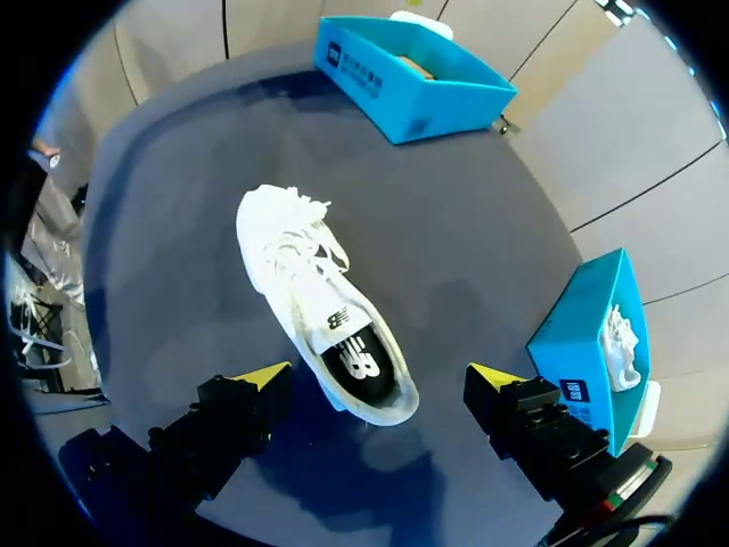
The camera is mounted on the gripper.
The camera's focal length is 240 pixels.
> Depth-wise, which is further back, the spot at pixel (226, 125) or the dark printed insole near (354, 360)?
The spot at pixel (226, 125), it's more distant.
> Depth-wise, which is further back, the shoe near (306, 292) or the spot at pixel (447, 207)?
The spot at pixel (447, 207), it's more distant.
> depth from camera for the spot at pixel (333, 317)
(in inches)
Roughly 7.3 inches.
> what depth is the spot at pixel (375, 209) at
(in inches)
It's 12.9 inches away.
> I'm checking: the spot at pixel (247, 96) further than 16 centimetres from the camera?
yes
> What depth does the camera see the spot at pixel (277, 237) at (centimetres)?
Its depth is about 21.0 centimetres.
